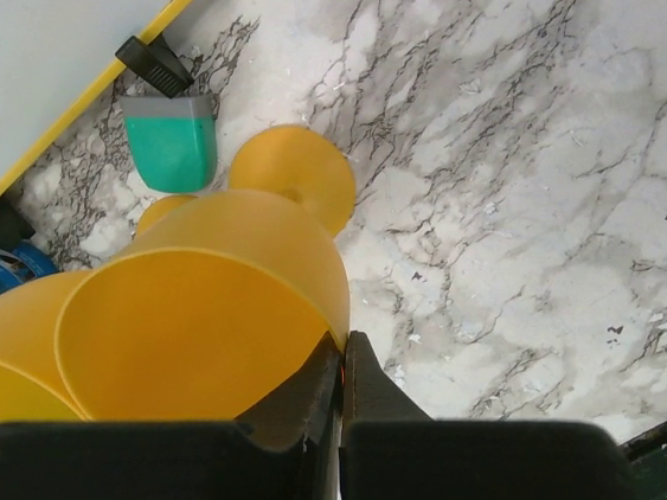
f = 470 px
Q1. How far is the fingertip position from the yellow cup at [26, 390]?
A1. Approx. 5.5 inches

